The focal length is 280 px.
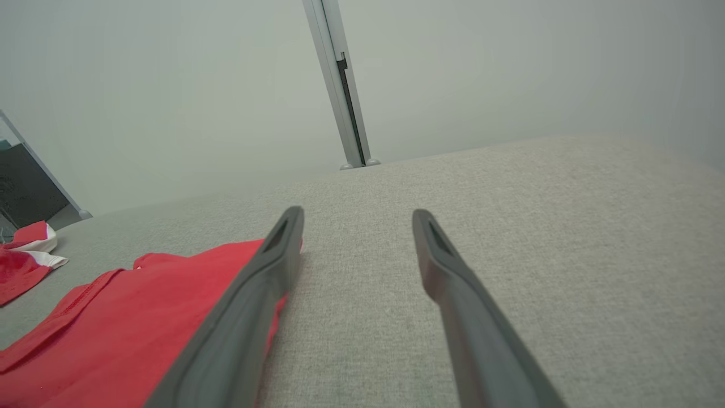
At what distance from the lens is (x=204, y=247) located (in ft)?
1.020

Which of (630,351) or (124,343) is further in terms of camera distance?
(124,343)

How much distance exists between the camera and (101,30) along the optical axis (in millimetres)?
605

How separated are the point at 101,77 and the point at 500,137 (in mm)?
998

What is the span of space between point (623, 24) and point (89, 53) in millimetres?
1176

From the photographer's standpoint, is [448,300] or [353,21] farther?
[353,21]

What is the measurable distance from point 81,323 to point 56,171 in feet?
3.368

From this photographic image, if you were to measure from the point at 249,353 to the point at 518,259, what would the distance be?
0.206 m

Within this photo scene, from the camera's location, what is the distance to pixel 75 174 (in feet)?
2.774

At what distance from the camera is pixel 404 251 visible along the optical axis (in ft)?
0.776

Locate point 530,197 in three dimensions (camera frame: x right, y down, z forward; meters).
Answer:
(0.164, -0.002, 0.266)

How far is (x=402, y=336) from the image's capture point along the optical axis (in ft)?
0.580

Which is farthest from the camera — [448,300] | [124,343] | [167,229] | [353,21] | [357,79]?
[357,79]

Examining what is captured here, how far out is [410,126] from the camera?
2.171 ft

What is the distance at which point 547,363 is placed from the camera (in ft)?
0.486

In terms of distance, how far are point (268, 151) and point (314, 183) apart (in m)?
0.388

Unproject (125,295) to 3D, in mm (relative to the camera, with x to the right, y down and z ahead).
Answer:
(-194, 79, 219)

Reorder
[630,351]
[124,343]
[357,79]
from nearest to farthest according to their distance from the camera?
[630,351] → [124,343] → [357,79]

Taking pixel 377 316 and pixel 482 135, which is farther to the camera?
pixel 482 135

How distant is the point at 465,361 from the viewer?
0.200 feet

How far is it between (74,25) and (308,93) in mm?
576

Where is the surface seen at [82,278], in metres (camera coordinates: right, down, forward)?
(-0.335, 0.095, 0.316)

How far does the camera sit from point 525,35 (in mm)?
537
